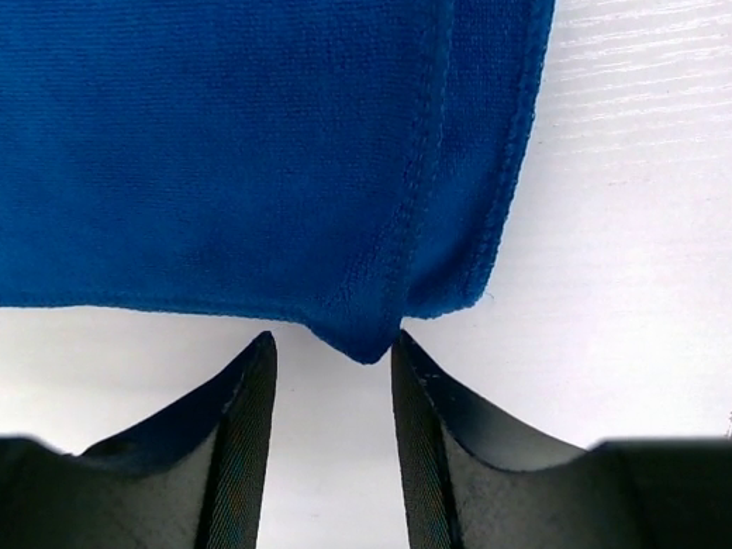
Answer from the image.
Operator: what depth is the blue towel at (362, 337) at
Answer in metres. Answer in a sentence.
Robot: The camera is 0.145 m from the blue towel at (362, 337).
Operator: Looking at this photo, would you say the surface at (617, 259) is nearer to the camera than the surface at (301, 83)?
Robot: no
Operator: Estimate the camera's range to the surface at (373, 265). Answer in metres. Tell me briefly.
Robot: Looks like 0.137 m.
